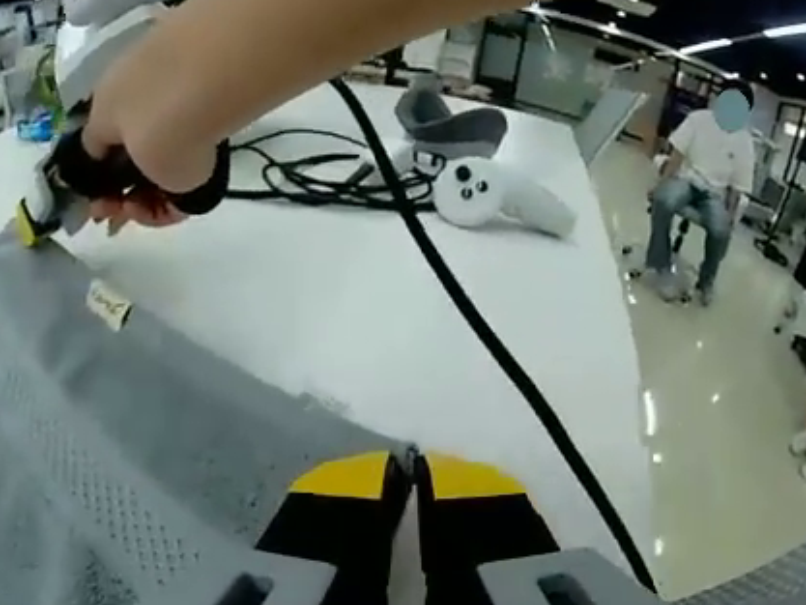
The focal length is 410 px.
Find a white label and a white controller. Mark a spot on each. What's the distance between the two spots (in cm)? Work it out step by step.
White label: at (116, 317), depth ~ 16.9 cm
White controller: at (478, 192), depth ~ 35.7 cm
Difference across the image ~ 22.8 cm
Depth difference = 35.7 - 16.9 = 18.8 cm
Total distance = sqrt(difference across the image**2 + depth difference**2) = sqrt(22.8**2 + 18.8**2) = 29.6 cm
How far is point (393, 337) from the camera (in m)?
0.220
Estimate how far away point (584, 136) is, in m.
1.076
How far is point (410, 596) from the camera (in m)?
0.101
